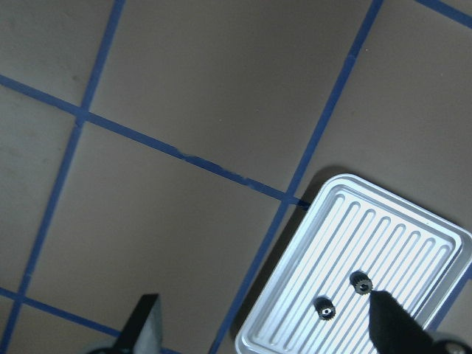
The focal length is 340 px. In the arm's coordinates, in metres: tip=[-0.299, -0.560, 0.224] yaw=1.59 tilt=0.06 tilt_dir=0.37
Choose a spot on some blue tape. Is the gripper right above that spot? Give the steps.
Blue tape: pixel (450, 11)
Going straight down, the gripper lands at: (245, 196)
Offset right in the image ≈ 0.212 m
Offset up in the image ≈ 0.190 m
Image right, in the arm's axes = (cos(yaw), sin(yaw)) = (cos(1.59), sin(1.59)) = (-0.019, 1.000)
Image up, in the arm's axes = (-sin(yaw), cos(yaw)) = (-1.000, -0.019)
Move = offset right × image right + offset up × image up = 0.212 × (-0.019, 1.000) + 0.190 × (-1.000, -0.019) = (-0.194, 0.208) m
New position = tip + move = (-0.299, -0.560) + (-0.194, 0.208) = (-0.493, -0.352) m
Distance to move = √((-0.194)² + 0.208²) = 0.284 m
Lined up (within 0.02 m)? 0.284 ≥ 0.02, so no
